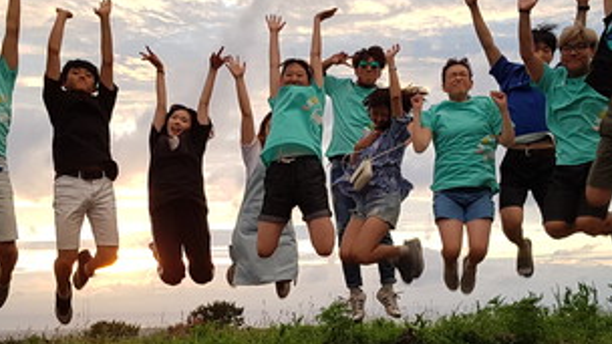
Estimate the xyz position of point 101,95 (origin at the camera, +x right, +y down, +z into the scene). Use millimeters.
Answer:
(-2034, -756, 10108)

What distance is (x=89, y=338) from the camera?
16.3m

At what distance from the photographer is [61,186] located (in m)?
10.0

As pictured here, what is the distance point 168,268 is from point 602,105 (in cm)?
511

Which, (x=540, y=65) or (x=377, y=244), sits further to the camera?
(x=377, y=244)

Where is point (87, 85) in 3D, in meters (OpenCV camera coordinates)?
(-2.17, -0.85, 10.08)

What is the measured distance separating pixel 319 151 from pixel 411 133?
3.30 ft

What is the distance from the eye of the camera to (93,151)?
394 inches

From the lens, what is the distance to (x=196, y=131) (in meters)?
11.3

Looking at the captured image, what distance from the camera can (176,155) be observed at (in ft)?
36.9

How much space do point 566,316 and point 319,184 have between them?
15.1 feet

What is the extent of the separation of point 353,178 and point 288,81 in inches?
51.1

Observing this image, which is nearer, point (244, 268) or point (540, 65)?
point (540, 65)

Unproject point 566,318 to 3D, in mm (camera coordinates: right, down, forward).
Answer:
(3467, 1952, 13196)

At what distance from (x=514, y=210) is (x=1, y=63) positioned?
5.39 m

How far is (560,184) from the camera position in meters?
9.77

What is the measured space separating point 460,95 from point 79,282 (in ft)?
15.0

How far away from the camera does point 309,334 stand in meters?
13.4

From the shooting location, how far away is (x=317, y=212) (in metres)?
10.6

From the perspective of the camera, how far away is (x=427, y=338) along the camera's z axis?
1281 cm
